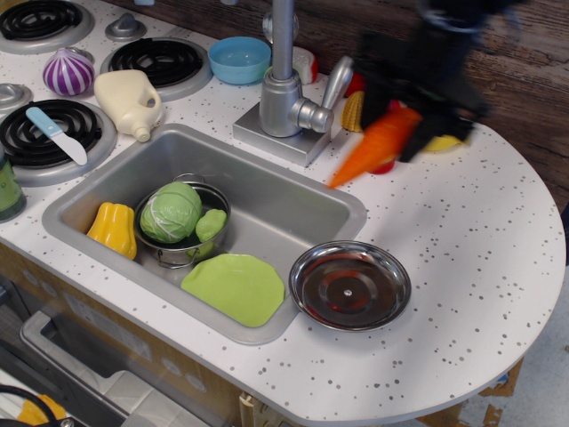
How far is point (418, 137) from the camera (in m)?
0.38
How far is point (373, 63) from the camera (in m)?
0.39
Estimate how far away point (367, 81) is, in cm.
37.7
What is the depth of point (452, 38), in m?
0.32
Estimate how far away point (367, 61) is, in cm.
38.5
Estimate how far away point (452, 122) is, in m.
0.36
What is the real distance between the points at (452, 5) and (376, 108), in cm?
10.2
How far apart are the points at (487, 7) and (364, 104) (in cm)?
11.1
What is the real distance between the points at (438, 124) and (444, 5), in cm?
7.6
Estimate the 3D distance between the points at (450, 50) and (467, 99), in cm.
3.9
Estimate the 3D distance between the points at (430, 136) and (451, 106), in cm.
2.4
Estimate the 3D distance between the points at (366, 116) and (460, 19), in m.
0.10
